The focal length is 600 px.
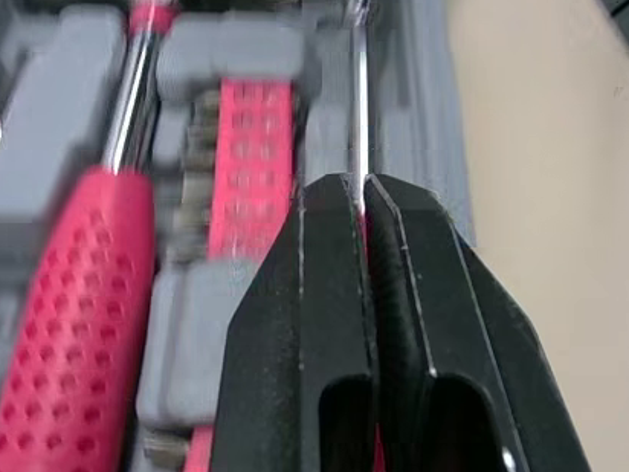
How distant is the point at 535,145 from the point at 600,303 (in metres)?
0.044

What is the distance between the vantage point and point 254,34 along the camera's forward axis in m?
0.152

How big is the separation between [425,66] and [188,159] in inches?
2.41

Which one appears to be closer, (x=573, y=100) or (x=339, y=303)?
(x=339, y=303)

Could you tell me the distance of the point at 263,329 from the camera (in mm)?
64

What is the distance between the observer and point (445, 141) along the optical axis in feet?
0.431

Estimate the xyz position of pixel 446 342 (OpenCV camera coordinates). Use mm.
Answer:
(13, 11, 60)

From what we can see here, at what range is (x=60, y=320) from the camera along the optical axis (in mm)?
103

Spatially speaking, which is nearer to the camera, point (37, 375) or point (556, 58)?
point (37, 375)

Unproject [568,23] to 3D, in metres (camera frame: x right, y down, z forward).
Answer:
(0.076, -0.063, 0.174)

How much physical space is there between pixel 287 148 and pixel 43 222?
0.174 feet

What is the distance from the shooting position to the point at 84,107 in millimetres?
140

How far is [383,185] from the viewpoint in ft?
0.309

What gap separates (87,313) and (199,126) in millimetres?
54

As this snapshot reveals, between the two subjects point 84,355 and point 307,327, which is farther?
point 84,355

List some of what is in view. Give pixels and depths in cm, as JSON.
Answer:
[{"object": "pink-handled screwdriver", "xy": [354, 38], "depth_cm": 14.1}, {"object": "pink-handled hammer", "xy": [66, 362], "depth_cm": 10.1}]

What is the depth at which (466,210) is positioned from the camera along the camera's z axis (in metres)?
0.121

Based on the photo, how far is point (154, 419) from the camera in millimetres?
102
